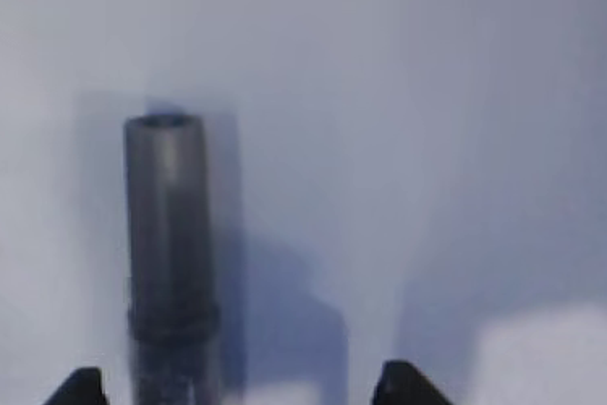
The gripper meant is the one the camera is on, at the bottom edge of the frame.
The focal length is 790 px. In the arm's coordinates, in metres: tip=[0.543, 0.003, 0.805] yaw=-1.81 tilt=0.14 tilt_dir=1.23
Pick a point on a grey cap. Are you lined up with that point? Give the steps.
Grey cap: pixel (170, 227)
Where the gripper would land: (234, 380)
Gap right in the image: about -0.010 m
Gap up in the image: about 0.026 m
Image right, in the arm's axes = (cos(yaw), sin(yaw)) = (cos(-1.81), sin(-1.81)) = (-0.237, -0.972)
Image up, in the arm's axes = (-sin(yaw), cos(yaw)) = (0.972, -0.237)
Move = gap right * image right + gap up * image up = -0.010 * (-0.237, -0.972) + 0.026 * (0.972, -0.237) = (0.028, 0.004) m
Target = tip + move = (0.543, 0.003) + (0.028, 0.004) = (0.571, 0.007) m
Distance to move = sqrt(0.028^2 + 0.004^2) = 0.028 m
Lined up (within 0.02 m)? 0.028 >= 0.02, so no
